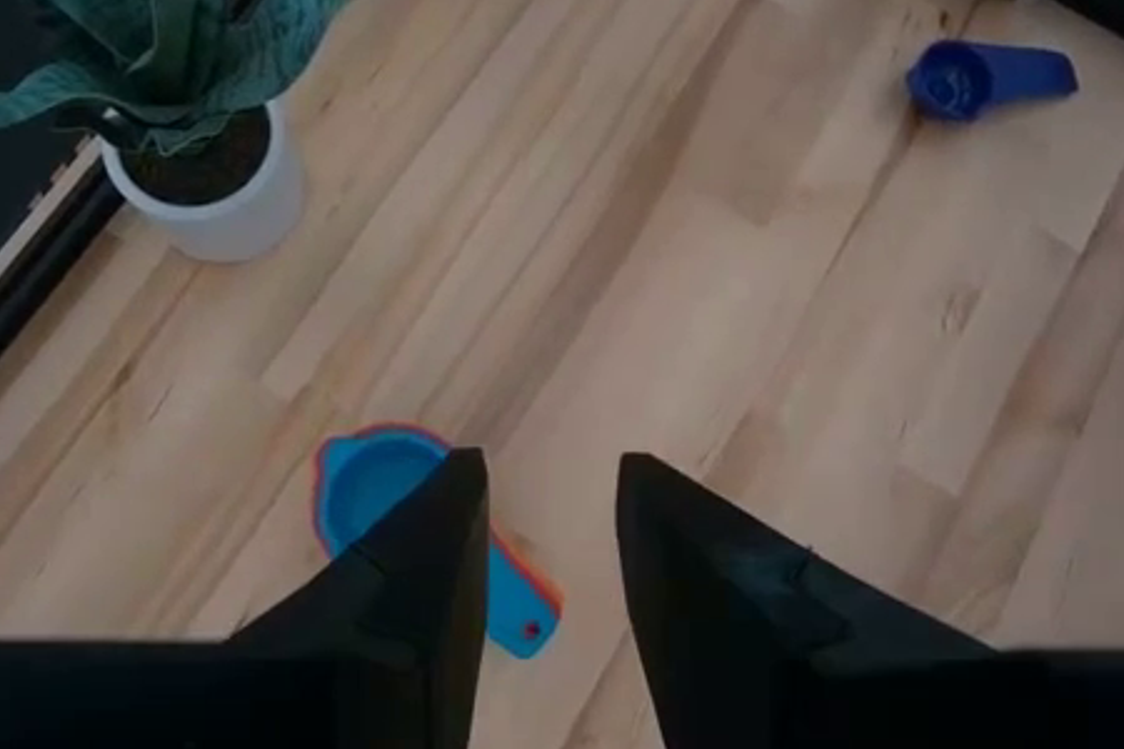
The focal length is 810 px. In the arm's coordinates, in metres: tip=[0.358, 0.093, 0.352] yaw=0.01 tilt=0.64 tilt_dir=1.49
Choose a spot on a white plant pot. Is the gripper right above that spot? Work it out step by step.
White plant pot: at (231, 228)
Going straight down, the gripper lands at: (471, 575)
Error right in the picture ≈ -0.135 m
Error up in the picture ≈ 0.179 m
Picture right, in the arm's axes = (cos(yaw), sin(yaw)) = (cos(0.01), sin(0.01)) = (1.000, 0.010)
Picture up, in the arm's axes = (-sin(yaw), cos(yaw)) = (-0.010, 1.000)
Move = error right × picture right + error up × picture up = -0.135 × (1.000, 0.010) + 0.179 × (-0.010, 1.000) = (-0.137, 0.178) m
Target = tip + move = (0.358, 0.093) + (-0.137, 0.178) = (0.221, 0.271) m
Distance to move = √((-0.137)² + 0.178²) = 0.225 m
Lined up (within 0.02 m)? 0.225 ≥ 0.02, so no
